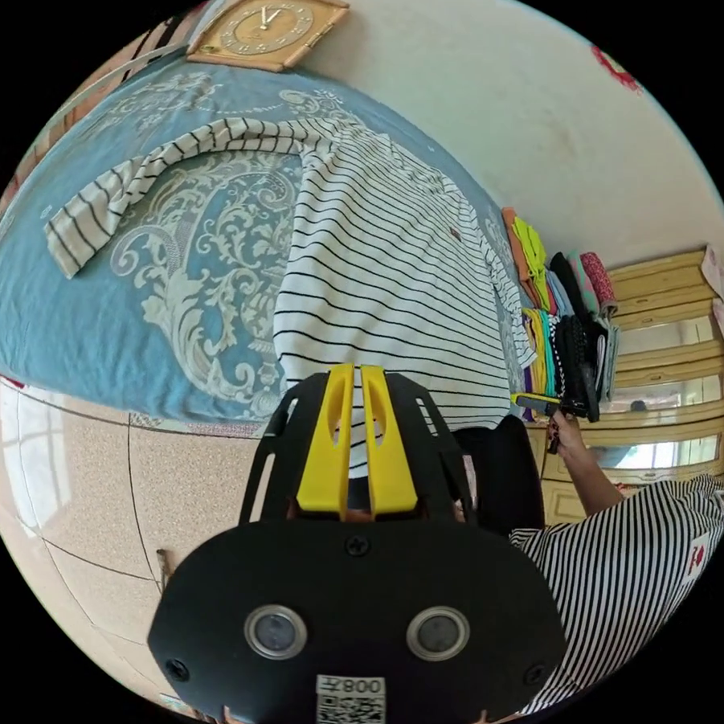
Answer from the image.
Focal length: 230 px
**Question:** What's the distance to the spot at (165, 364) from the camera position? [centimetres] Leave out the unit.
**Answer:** 17.3

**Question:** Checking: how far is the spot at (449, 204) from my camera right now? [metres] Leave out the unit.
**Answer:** 0.546

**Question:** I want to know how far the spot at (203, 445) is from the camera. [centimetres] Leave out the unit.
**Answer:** 61.6

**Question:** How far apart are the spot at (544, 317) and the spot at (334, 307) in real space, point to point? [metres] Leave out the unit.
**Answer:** 0.833

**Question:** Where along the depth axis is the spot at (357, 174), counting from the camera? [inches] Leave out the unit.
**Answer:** 13.5

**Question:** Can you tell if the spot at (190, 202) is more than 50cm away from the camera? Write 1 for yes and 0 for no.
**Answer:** 0

